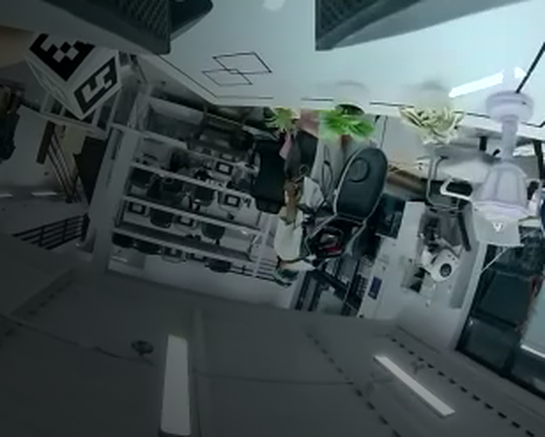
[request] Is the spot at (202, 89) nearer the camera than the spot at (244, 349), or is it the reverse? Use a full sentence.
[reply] Between the spot at (202, 89) and the spot at (244, 349), the one that comes first in depth is the spot at (202, 89).
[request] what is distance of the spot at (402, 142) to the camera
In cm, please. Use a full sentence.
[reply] The spot at (402, 142) has a depth from the camera of 275 centimetres.
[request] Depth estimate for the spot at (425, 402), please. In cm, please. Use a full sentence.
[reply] The z-distance from the camera to the spot at (425, 402) is 245 centimetres.
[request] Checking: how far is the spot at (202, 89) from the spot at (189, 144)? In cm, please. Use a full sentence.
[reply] A string stretched from the spot at (202, 89) to the spot at (189, 144) would measure 256 centimetres.
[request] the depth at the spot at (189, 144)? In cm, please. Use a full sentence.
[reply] The spot at (189, 144) has a depth from the camera of 299 centimetres.
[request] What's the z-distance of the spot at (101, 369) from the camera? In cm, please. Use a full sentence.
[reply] The spot at (101, 369) appears at a camera distance of 208 centimetres.
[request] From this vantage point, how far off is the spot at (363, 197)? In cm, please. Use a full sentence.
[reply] From the lens, the spot at (363, 197) is about 158 centimetres away.
